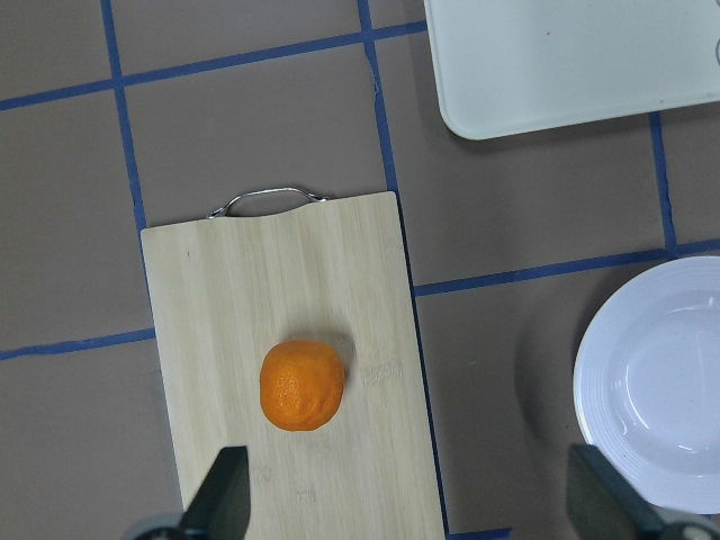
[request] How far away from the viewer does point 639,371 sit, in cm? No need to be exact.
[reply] 48 cm.
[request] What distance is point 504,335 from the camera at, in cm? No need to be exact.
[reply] I'd say 48 cm.
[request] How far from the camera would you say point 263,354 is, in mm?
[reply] 490 mm or so.
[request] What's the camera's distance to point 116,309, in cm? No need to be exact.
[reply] I'd say 50 cm.
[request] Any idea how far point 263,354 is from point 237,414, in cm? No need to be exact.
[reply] Somewhere around 6 cm.
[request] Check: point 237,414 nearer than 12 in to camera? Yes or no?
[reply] no
